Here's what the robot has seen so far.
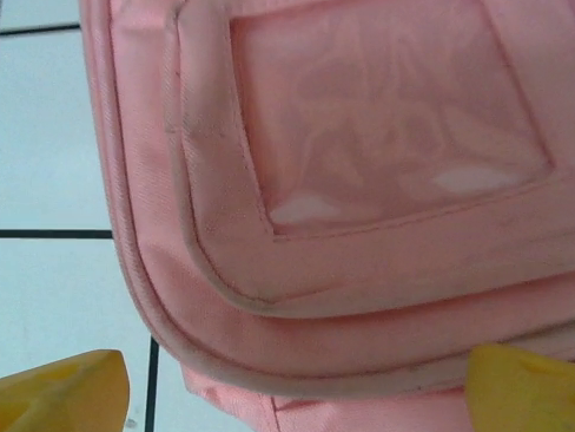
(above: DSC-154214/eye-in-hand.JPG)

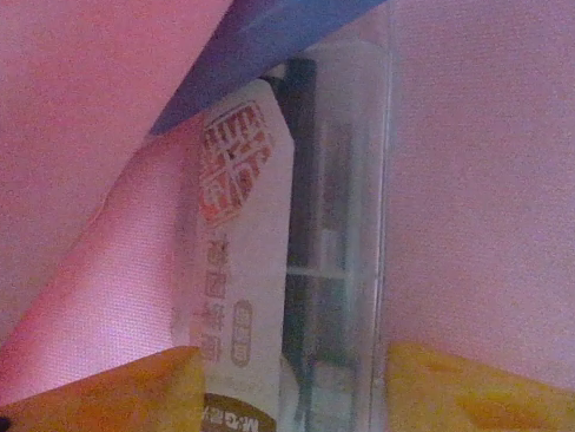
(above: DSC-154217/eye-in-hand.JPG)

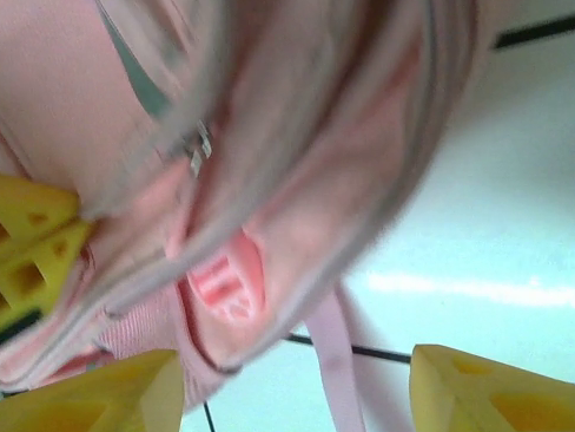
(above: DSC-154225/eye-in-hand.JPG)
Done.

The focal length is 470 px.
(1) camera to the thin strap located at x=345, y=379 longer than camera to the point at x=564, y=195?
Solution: Yep.
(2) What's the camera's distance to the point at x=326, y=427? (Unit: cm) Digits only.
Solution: 20.8
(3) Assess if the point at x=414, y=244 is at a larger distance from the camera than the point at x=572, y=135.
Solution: Yep.
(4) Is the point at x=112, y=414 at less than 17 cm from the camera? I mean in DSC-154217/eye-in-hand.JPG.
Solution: Yep.
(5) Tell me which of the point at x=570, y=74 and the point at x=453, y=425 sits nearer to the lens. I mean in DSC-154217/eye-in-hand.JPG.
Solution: point at x=453, y=425
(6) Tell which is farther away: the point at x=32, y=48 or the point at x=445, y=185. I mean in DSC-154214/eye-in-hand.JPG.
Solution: point at x=32, y=48
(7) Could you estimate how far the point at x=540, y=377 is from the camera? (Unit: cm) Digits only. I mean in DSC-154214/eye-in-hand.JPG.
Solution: 7.5
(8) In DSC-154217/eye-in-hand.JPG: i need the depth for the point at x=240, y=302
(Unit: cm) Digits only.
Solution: 9.9
